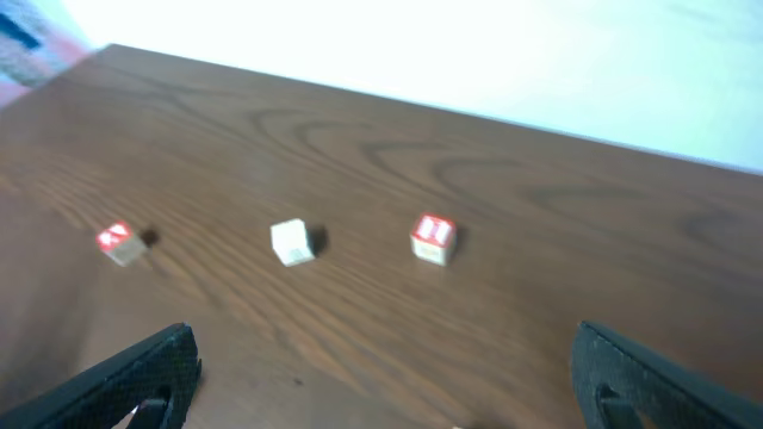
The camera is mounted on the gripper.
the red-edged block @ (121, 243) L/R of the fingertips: left
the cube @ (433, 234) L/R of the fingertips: right
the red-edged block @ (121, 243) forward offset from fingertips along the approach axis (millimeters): 275
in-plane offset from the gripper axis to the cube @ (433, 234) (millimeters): right: 47, then down: 88
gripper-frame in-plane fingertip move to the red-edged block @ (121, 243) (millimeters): left: 268, then down: 123
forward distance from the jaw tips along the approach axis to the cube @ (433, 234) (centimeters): 23
